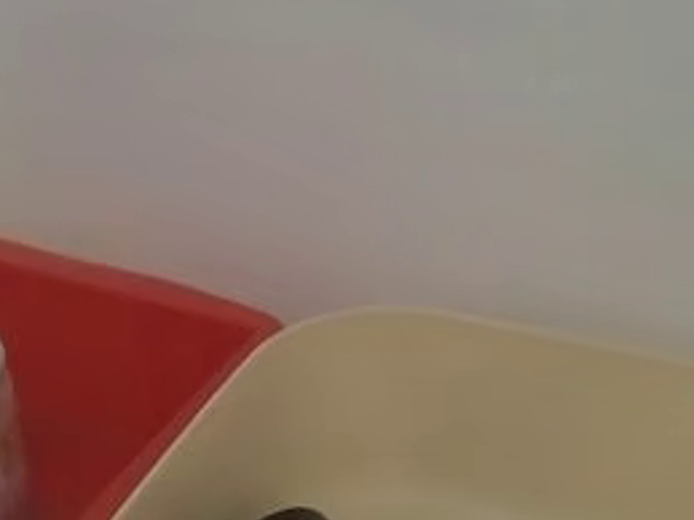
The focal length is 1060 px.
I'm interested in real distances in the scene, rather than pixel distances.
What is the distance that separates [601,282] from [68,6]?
230mm

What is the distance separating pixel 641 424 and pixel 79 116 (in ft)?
0.843

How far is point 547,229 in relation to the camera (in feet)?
1.255

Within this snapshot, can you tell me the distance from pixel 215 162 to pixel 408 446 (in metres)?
0.141

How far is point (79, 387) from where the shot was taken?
391 millimetres

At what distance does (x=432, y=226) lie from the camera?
401 mm

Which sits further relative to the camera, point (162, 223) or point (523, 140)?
point (162, 223)

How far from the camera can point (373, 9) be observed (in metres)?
0.373

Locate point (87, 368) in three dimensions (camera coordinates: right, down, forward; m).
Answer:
(-0.095, 0.040, 0.386)

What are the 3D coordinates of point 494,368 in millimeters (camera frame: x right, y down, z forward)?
(49, 37, 350)

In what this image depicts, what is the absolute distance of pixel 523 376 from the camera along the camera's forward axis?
0.348 meters

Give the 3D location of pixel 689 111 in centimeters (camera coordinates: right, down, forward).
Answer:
(11.0, -4.7, 34.3)

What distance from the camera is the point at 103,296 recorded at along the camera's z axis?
37.3cm

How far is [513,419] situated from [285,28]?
161 millimetres

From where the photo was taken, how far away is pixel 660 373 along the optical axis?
336mm

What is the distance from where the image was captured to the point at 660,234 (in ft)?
1.202

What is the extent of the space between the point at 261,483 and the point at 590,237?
0.146 metres

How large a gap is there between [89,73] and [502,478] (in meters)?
0.228

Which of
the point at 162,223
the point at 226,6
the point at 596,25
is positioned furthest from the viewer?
the point at 162,223

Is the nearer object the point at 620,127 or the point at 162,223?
the point at 620,127

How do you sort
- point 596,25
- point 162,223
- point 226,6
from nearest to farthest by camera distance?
point 596,25 → point 226,6 → point 162,223

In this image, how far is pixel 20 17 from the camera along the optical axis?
0.435 metres
